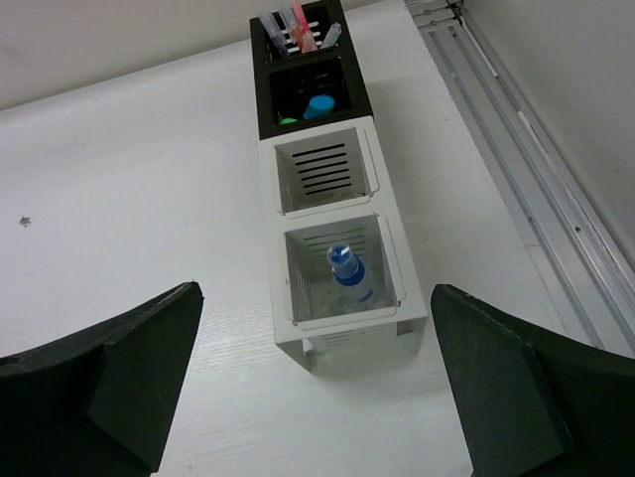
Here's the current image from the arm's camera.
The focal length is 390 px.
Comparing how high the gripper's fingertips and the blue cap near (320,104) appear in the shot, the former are lower.
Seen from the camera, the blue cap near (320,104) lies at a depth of 38 cm.
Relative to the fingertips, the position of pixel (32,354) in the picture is lower.
